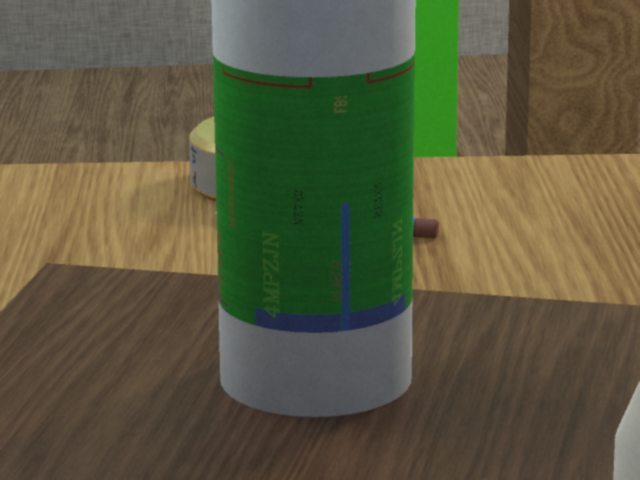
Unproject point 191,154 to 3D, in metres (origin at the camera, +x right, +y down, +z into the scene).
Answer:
(-0.074, -0.049, 1.232)

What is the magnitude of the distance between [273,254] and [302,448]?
0.276 ft

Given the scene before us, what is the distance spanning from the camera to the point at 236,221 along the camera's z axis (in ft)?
3.060

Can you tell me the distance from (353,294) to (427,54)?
3.394 ft

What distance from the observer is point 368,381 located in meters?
0.949

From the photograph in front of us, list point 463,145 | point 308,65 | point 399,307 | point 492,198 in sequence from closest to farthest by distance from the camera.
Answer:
point 308,65 → point 399,307 → point 492,198 → point 463,145

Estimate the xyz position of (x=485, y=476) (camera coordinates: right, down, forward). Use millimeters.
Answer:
(69, 98, 890)

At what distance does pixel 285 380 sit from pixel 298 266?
2.14 inches

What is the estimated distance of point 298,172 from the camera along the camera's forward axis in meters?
0.909

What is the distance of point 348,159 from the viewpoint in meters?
0.909

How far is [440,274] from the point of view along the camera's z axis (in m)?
1.114

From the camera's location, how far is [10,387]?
0.979 meters

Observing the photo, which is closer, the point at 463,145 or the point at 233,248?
the point at 233,248

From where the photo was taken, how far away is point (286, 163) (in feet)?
2.982

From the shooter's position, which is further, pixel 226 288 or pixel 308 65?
pixel 226 288

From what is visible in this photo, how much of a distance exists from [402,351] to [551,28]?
4.978 feet

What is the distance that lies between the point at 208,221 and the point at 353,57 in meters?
0.315

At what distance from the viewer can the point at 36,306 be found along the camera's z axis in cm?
107.3

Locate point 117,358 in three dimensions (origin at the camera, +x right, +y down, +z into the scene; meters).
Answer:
(-0.095, 0.056, 1.010)

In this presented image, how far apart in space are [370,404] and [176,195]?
12.50 inches

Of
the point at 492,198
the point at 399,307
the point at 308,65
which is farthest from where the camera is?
the point at 492,198

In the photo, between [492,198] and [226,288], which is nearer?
[226,288]

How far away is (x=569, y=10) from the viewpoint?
7.966 feet
